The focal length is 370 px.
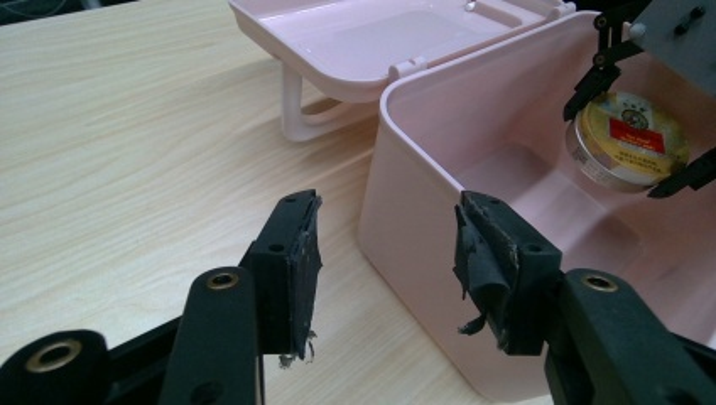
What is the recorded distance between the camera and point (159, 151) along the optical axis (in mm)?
296

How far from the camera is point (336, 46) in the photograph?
10.75 inches

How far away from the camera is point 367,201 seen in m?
0.219

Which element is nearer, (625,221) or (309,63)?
(309,63)

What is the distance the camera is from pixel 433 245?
182 mm

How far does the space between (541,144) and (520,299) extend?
12.02 inches

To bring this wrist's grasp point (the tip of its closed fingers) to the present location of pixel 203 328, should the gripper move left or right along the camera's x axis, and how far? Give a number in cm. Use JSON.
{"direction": "left", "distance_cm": 3.5}

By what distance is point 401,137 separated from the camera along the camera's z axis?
161mm

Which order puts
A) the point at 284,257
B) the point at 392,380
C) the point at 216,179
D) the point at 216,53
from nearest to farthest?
1. the point at 284,257
2. the point at 392,380
3. the point at 216,179
4. the point at 216,53

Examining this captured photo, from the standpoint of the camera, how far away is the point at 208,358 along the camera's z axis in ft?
0.176

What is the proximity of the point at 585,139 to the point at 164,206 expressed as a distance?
0.295 metres

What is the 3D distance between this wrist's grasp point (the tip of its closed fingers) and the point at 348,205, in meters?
0.177

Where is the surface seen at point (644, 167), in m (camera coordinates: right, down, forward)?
(0.177, -0.022, 0.225)

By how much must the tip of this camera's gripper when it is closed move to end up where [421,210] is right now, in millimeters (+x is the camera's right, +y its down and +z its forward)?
(21, -4, 62)

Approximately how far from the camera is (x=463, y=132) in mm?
270

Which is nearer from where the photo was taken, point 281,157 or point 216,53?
point 281,157

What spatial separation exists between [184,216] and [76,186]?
3.34 inches

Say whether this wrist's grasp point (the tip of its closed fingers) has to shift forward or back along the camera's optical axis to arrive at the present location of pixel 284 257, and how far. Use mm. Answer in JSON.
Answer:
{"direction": "back", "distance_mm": 39}

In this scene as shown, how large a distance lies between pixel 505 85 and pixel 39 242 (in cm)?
33.4

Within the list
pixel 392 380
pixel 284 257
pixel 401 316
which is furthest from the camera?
pixel 401 316

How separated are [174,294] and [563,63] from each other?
1.065 ft

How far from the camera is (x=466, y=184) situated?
31.4cm

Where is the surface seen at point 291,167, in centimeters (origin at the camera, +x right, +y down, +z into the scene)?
(-5.5, -2.9, 30.4)

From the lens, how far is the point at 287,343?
7.9cm

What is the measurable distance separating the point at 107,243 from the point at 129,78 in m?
0.178

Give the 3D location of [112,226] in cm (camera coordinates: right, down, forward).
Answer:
(-17.1, 1.7, 25.4)

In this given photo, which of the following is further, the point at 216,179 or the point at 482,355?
the point at 216,179
